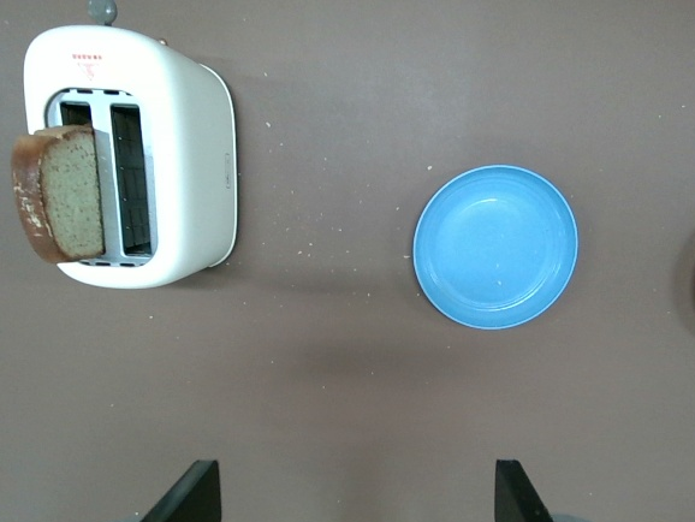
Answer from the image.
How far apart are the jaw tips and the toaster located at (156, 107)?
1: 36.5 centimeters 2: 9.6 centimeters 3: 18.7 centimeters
1: 36.5 centimeters
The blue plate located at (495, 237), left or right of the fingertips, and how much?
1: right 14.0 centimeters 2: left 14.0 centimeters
1: right 14.0 centimeters
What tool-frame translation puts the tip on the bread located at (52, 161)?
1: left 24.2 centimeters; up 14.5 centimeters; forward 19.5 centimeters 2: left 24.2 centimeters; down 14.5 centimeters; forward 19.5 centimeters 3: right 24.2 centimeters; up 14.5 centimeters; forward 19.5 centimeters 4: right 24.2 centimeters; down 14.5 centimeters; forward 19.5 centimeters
1: left 24.2 centimeters; up 14.5 centimeters; forward 19.5 centimeters
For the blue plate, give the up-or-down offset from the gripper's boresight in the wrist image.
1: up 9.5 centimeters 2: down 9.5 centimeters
1: up 9.5 centimeters
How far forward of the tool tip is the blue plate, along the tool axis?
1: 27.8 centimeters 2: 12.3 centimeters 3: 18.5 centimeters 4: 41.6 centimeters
4: 41.6 centimeters
